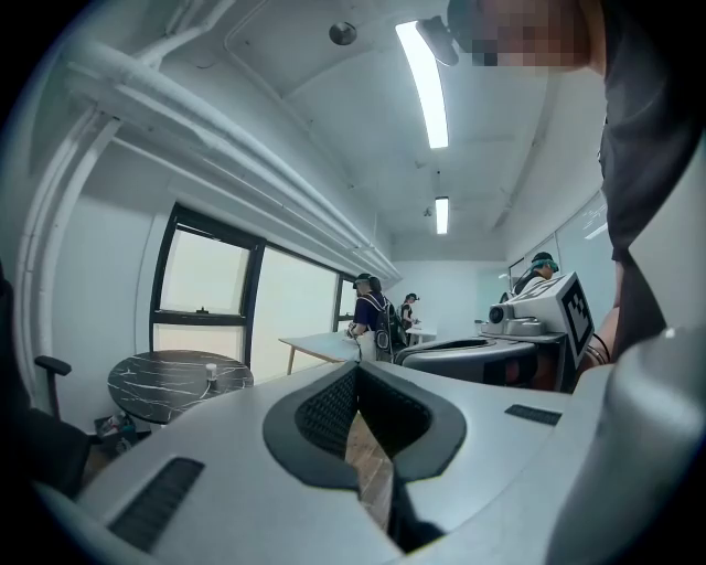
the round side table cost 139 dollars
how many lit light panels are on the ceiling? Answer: two
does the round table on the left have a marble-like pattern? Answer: yes, dark with white veins
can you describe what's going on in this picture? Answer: it's a fisheye view of a white room with pipes along the ceiling and dark-framed windows on the left. a few people wearing headgear are standing around tables and equipment, and someone in a dark top is close by on the right. there's a grey surface with a dark padded opening in the foreground.
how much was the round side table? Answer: 139 dollars
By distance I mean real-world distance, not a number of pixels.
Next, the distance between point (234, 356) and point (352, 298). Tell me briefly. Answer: roughly 255 centimetres
